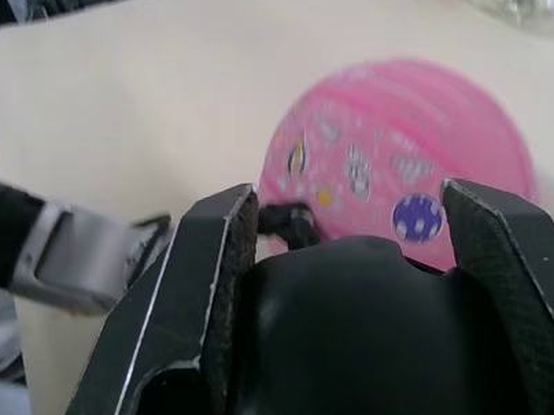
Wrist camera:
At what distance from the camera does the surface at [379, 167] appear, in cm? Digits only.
29.1
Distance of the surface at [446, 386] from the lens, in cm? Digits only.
6.6
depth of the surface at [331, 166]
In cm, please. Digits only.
30.2
